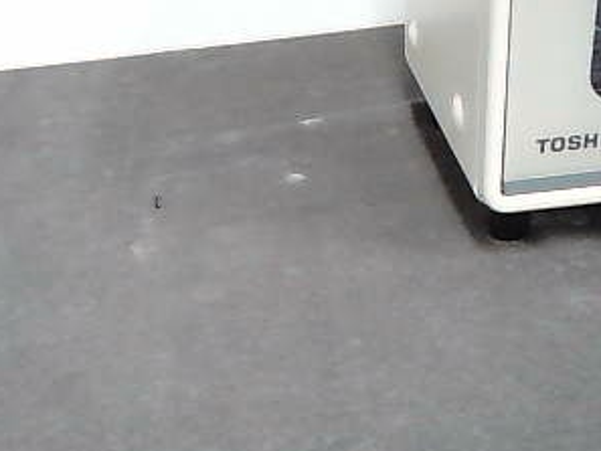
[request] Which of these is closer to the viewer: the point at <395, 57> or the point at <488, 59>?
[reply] the point at <488, 59>
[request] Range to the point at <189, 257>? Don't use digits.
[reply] four hundred thirty-two millimetres
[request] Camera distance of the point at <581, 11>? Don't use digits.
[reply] three hundred sixty millimetres
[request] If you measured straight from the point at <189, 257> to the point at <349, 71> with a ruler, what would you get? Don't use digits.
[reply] two hundred fifty-five millimetres
